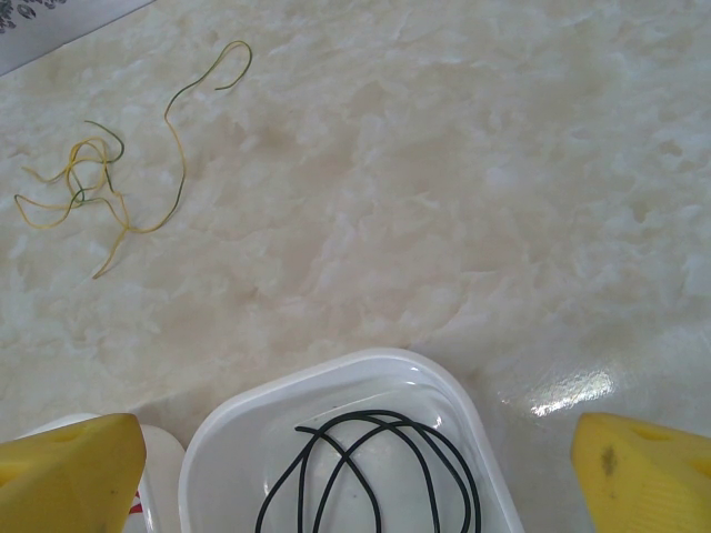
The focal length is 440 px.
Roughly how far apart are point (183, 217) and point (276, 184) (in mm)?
84

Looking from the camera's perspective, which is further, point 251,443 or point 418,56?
point 418,56

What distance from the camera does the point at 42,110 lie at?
44.1 cm

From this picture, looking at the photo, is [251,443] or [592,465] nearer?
[592,465]

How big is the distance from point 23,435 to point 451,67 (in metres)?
0.439

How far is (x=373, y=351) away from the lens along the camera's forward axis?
0.743 ft

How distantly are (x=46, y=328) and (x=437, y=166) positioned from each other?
348 mm

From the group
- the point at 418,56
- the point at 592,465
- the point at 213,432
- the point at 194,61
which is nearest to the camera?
the point at 592,465

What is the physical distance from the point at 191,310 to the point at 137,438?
0.839ft

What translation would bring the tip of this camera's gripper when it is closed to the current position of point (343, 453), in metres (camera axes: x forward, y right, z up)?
(0.177, -0.008, -0.078)

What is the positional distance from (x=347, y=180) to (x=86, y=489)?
28.2cm

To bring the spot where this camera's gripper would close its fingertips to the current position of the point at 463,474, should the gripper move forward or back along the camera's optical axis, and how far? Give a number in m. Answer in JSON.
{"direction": "forward", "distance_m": 0.159}

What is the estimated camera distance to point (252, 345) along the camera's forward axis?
1.033 ft

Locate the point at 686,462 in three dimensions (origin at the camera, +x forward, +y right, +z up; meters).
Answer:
(0.069, 0.053, -0.031)

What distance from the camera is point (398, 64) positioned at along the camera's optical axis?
351mm

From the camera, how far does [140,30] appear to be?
438 millimetres

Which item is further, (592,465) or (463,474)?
(463,474)

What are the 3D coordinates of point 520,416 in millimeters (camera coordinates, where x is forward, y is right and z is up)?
(260, 98, -87)

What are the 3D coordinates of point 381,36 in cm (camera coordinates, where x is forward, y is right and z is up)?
(36.3, 2.2, 19.6)

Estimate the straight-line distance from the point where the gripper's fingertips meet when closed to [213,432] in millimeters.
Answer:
175

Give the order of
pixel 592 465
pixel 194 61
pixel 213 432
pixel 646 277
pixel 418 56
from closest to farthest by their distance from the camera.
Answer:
pixel 592 465
pixel 213 432
pixel 646 277
pixel 418 56
pixel 194 61

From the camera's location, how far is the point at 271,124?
1.198ft

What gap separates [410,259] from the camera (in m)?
0.304

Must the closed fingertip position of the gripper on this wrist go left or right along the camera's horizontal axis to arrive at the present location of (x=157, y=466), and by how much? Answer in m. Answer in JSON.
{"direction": "left", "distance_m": 0.116}

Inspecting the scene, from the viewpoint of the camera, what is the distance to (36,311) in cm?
37.3

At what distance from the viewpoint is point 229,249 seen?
1.122 ft

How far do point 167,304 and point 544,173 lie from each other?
296 millimetres
